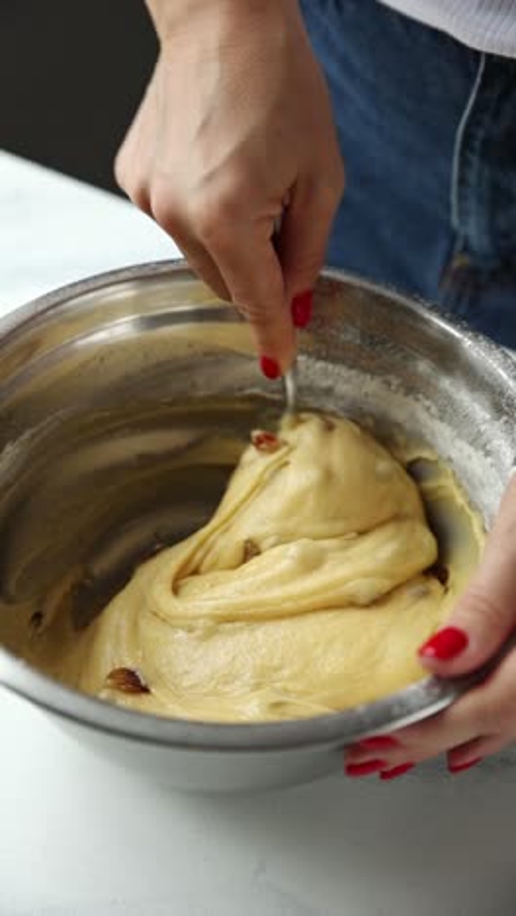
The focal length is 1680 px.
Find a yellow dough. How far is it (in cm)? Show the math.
Position in the image: (284, 590)
Edges: (88, 691), (460, 492)
Apparent span = √((460 − 88)² + (691 − 492)²) = 422 px
Physical span ≈ 17.5 cm
Distance from the camera = focal length × physical span / apparent span = 1680 × 17.5 / 422 = 69.7 cm
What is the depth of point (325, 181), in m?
0.652
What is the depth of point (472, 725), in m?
0.576
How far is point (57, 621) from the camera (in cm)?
71.8
